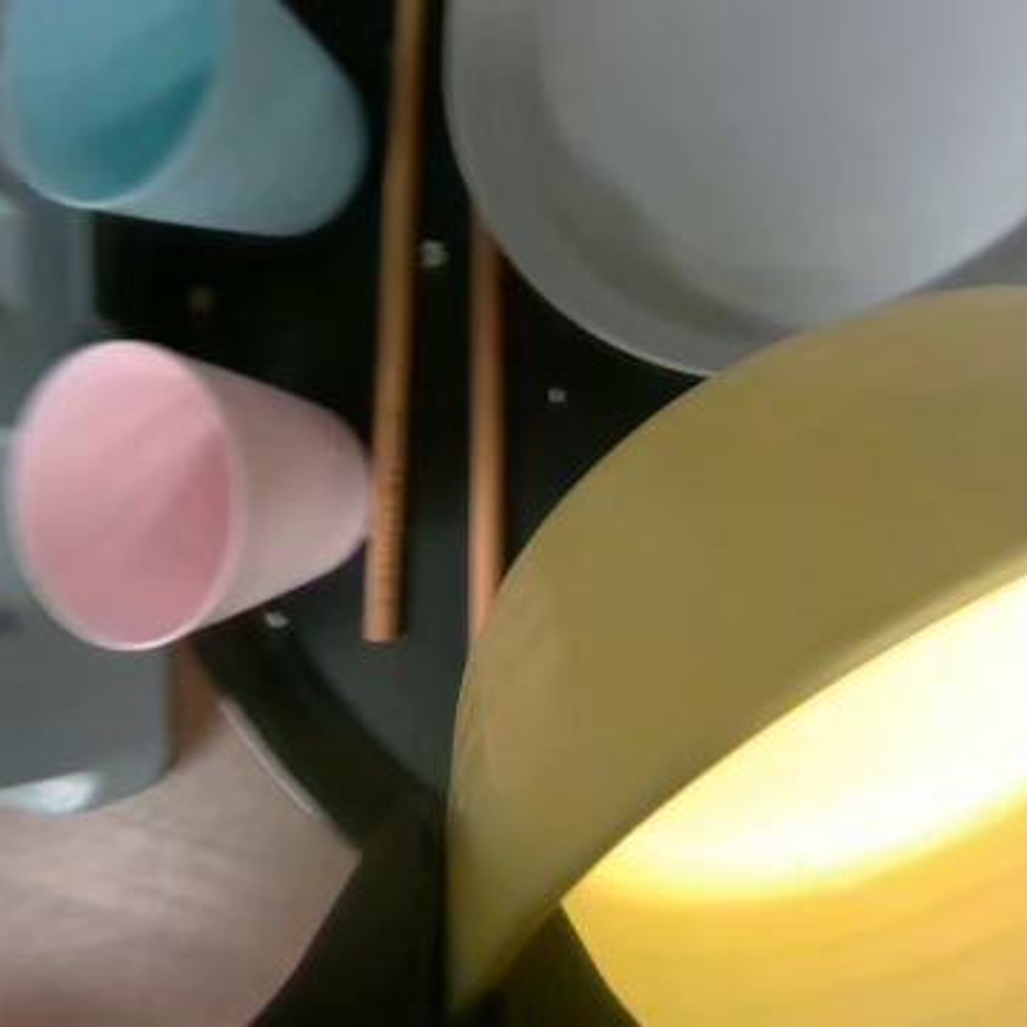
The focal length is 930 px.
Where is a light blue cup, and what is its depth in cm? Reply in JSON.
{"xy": [146, 118], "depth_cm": 26.1}
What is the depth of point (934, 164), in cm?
22.6
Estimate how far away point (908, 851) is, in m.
0.14
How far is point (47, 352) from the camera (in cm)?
29.2
